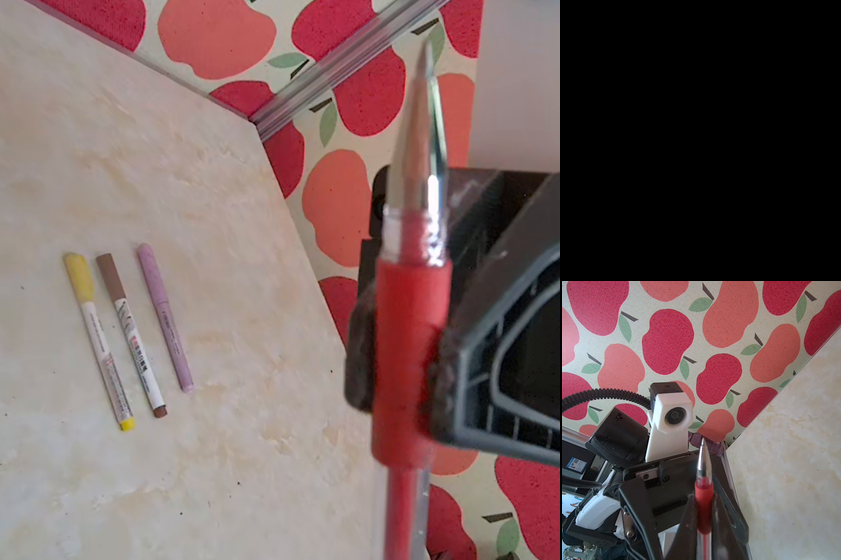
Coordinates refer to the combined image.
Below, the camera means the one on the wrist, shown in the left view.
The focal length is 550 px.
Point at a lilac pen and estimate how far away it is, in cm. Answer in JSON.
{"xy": [165, 316], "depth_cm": 50.8}
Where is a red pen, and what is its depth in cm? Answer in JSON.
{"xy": [401, 351], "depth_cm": 7.9}
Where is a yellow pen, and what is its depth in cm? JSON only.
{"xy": [95, 338], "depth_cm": 43.0}
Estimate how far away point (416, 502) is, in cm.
8.5
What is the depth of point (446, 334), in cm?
7.9
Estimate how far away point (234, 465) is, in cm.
51.8
